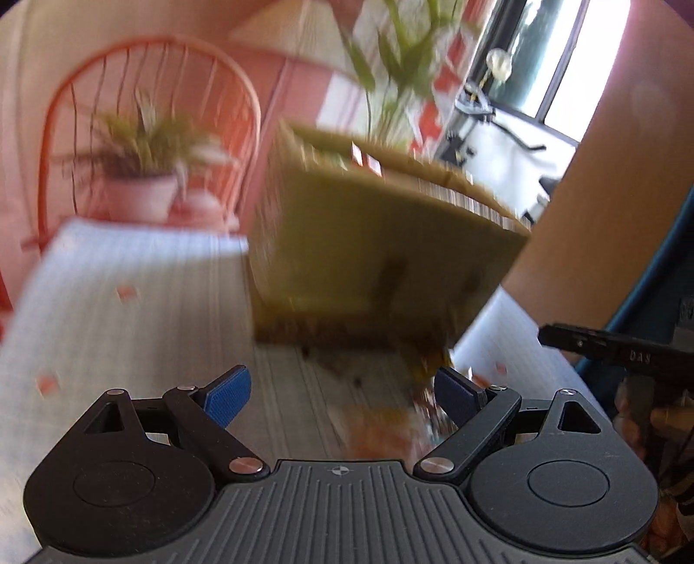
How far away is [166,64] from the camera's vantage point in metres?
0.342

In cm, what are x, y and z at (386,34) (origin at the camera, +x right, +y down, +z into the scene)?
(9.0, -51.8, 49.4)

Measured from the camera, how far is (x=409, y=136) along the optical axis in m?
0.712

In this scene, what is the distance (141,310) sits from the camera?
0.326 m

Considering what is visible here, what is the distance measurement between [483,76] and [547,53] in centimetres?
45.3

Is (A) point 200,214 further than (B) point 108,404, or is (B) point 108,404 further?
(A) point 200,214

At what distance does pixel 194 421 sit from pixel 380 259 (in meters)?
0.247

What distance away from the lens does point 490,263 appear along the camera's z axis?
0.342 m

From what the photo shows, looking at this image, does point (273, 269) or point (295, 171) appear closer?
point (295, 171)

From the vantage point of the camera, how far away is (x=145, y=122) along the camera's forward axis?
38.7 centimetres

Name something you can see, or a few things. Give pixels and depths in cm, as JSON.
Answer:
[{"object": "pot plant", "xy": [143, 174], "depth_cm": 44.2}, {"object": "cloth", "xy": [130, 313], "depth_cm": 31.8}, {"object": "red chair", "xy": [186, 42], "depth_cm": 33.4}, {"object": "snack bag", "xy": [382, 427], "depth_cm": 30.0}]

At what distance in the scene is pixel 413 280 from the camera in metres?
0.328

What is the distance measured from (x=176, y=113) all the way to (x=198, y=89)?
0.173 ft

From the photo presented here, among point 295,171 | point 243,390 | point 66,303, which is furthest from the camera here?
point 66,303

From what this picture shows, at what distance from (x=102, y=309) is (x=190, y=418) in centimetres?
32.7

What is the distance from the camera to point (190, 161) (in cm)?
48.3

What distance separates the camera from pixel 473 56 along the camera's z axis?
0.627m

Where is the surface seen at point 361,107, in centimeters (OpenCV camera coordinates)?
(4.0, -38.6, 59.5)
